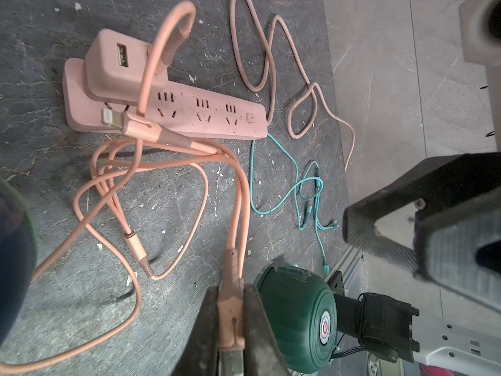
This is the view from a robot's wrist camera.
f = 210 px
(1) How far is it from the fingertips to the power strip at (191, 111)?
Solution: 16.7 centimetres in a straight line.
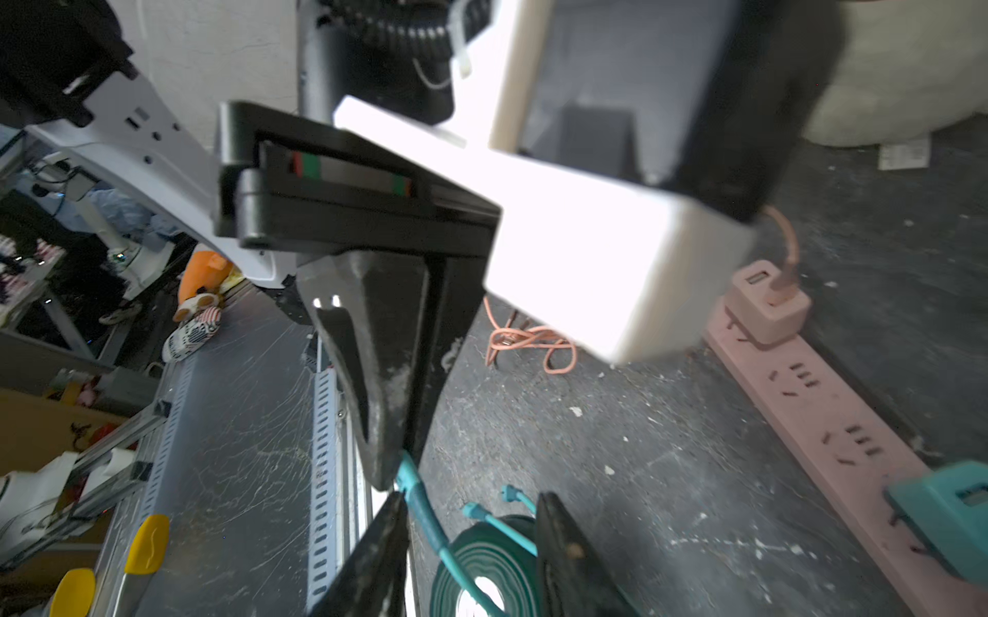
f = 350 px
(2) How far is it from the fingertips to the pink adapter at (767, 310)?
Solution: 22.8 centimetres in a straight line.
